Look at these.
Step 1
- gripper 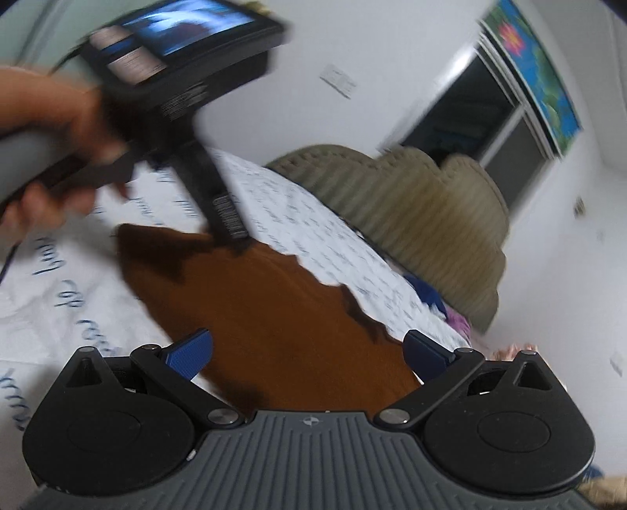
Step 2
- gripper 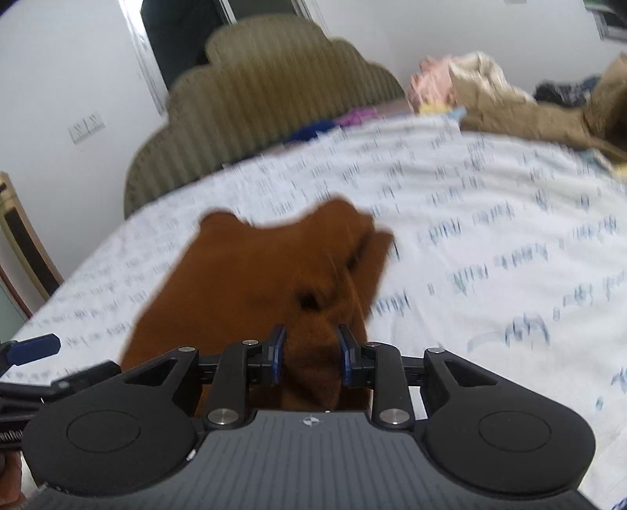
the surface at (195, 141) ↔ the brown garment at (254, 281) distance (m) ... 1.30
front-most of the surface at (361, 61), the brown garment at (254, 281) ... brown garment at (254, 281)
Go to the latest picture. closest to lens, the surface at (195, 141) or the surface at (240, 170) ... surface at (240, 170)
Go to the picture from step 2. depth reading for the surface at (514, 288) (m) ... 0.16
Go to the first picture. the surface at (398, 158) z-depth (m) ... 1.35
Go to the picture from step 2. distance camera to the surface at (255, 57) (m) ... 1.28
